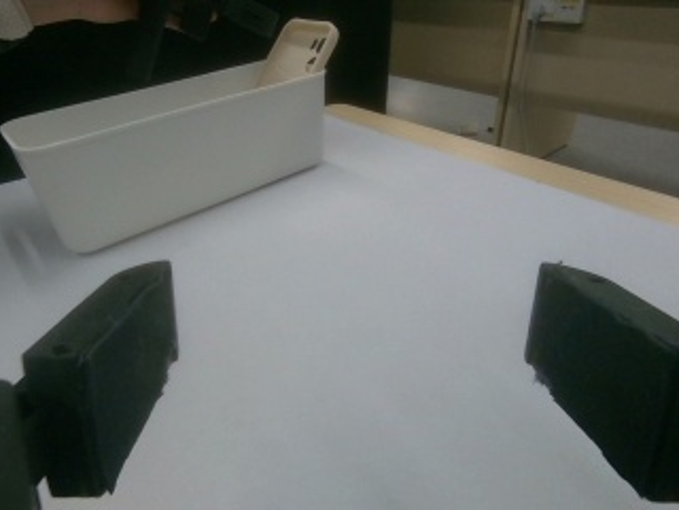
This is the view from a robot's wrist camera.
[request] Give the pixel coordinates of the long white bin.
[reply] (168, 154)
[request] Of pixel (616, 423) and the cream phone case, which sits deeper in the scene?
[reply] The cream phone case
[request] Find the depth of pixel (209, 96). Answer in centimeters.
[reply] ~46.7 centimeters
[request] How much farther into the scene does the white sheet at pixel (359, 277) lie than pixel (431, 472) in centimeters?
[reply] ~12.0 centimeters
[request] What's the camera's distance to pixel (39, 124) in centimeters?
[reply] ~37.9 centimeters
